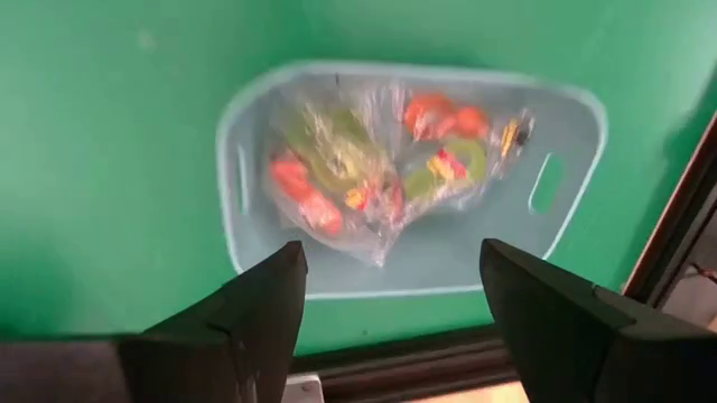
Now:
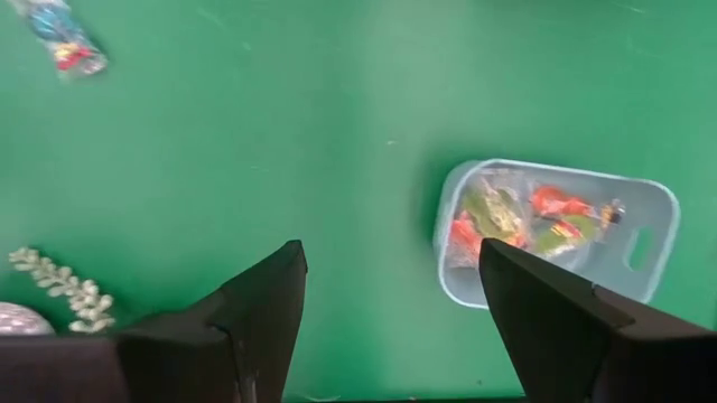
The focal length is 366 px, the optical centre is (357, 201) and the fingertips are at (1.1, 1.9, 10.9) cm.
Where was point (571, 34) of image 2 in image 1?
out of view
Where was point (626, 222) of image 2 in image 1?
[536, 145]
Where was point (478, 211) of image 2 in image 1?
[311, 149]
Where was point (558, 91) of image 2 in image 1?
out of view
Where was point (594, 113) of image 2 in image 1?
out of view
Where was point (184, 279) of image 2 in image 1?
out of view
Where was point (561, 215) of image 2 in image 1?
[444, 141]
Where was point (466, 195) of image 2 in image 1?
[288, 124]
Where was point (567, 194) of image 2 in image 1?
[457, 103]
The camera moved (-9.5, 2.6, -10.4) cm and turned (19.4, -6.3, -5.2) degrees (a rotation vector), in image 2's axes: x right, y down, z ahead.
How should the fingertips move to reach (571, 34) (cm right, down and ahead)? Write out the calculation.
Match in image 1: out of view, so can't triangulate
Estimated depth ≈ 26.9 cm
Right of the camera ≈ 16.0 cm
Down from the camera ≈ -12.5 cm
From the fingertips = (right, down, depth) − fingertips = (16.0, -12.5, 26.9) − (1.1, 1.9, 10.9) = (14.9, -14.4, 16.0) cm
Would the fingertips close on that exact spot? no
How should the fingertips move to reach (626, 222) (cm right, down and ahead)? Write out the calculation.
Match in image 1: (536, 145)
Lens distortion: small
Without the rotation = (536, 145) rotated by (-19.4, 6.3, 5.2) degrees = (591, 290)
Shift in y = 290 − 222 = 68 px
Pixels from centre = 290 − 201 = 89 px
Depth = (focal length × move down − pixels from centre × move ahead) ÷ shift = (366 × 2.6 − 89 × (-10.4)) ÷ 68 = (951.6 − (-925.6)) ÷ 68 = 1877.2 ÷ 68 = 27.6 cm
Right of the camera ≈ 20.7 cm
Down from the camera ≈ 1.6 cm
From the fingertips = (right, down, depth) − fingertips = (20.7, 1.6, 27.6) − (1.1, 1.9, 10.9) = (19.6, -0.3, 16.7) cm
Would the fingertips close on that exact spot? no
